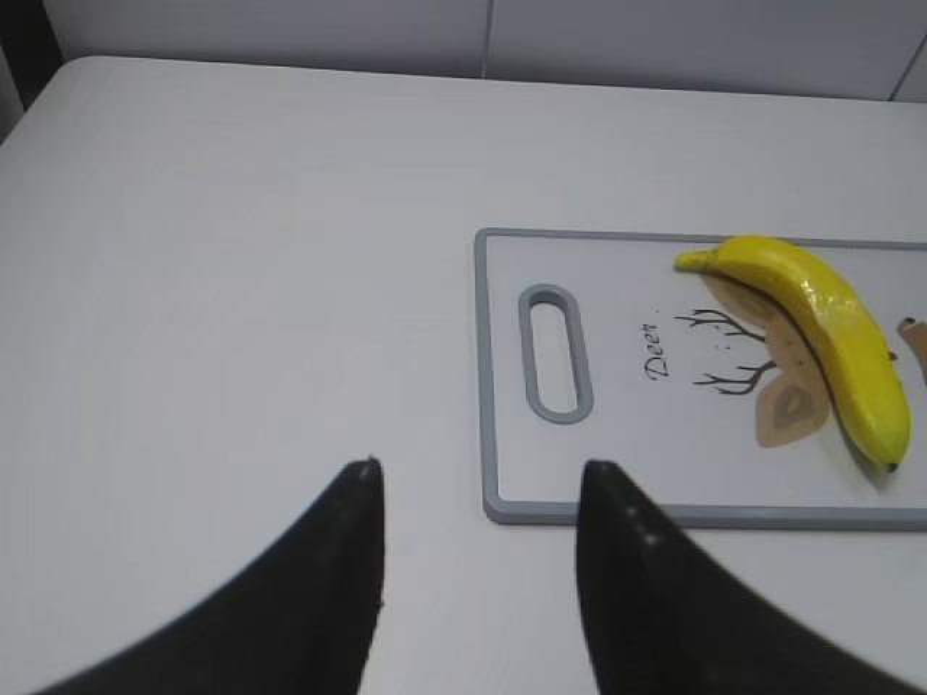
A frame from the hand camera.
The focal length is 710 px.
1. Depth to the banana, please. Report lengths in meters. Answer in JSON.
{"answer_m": 0.429}
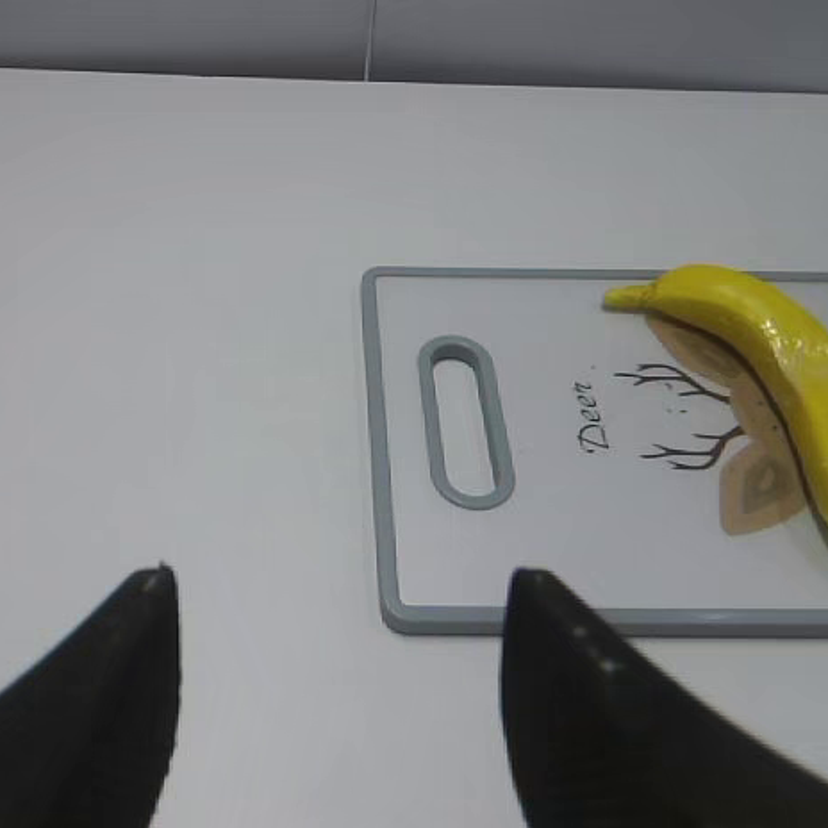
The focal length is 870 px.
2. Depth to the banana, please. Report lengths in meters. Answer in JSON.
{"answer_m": 0.420}
